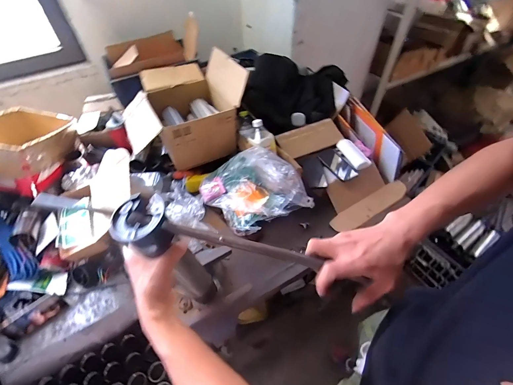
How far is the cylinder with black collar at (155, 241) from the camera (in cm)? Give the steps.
Endpoints: (113, 212), (217, 290)
Physical span ≈ 25.0 cm
Span in the image = √((217 − 113)² + (290 − 212)²) = 130 px
Focal length ≈ 260 px
Depth = focal length × physical span / span in the image = 260 × 25.0 / 130 = 50.0 cm
